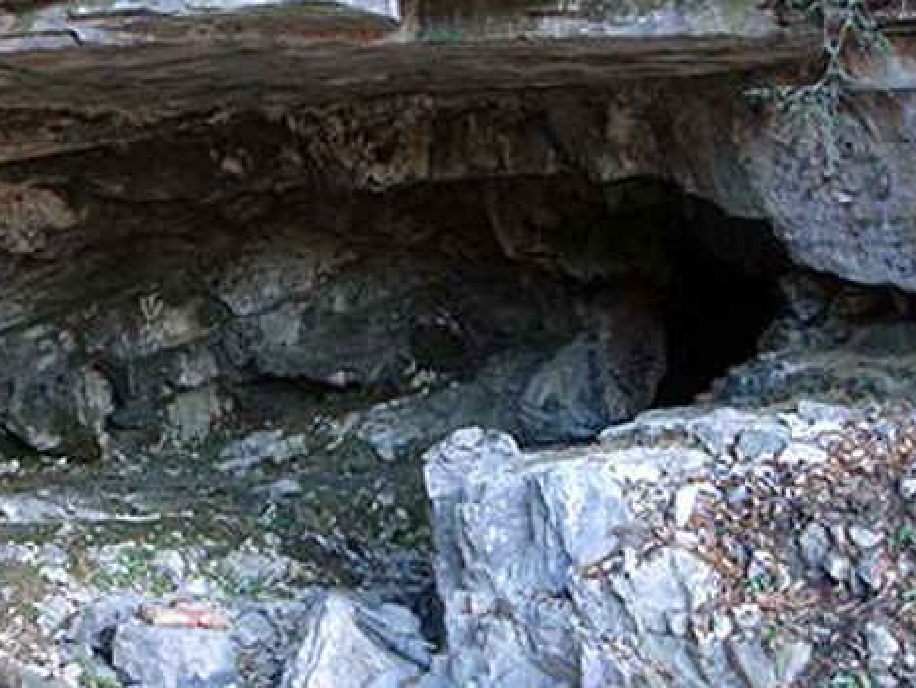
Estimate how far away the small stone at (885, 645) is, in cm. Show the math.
Opposite edges: (878, 623), (878, 668)
Physical size ≈ 15.7 cm
Apparent size = 668 − 623 = 45 px
Focal length ≈ 1460 px
Depth = focal length × physical size ÷ apparent size = 1460 × 15.7 ÷ 45 = 509.4 cm
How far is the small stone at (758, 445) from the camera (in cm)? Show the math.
Opposite edges: (733, 446), (790, 437)
Physical size ≈ 23.3 cm
Apparent size = √((790 − 733)² + (446 − 437)²) = 58 px
Depth = focal length × physical size ÷ apparent size = 1460 × 23.3 ÷ 58 = 586.5 cm
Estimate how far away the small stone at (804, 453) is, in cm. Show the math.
Opposite edges: (777, 455), (827, 455)
Physical size ≈ 20.0 cm
Apparent size = 827 − 777 = 50 px
Depth = focal length × physical size ÷ apparent size = 1460 × 20.0 ÷ 50 = 584.0 cm
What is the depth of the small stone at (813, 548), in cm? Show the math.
Opposite edges: (813, 522), (813, 568)
Physical size ≈ 17.2 cm
Apparent size = 568 − 522 = 46 px
Depth = focal length × physical size ÷ apparent size = 1460 × 17.2 ÷ 46 = 545.9 cm
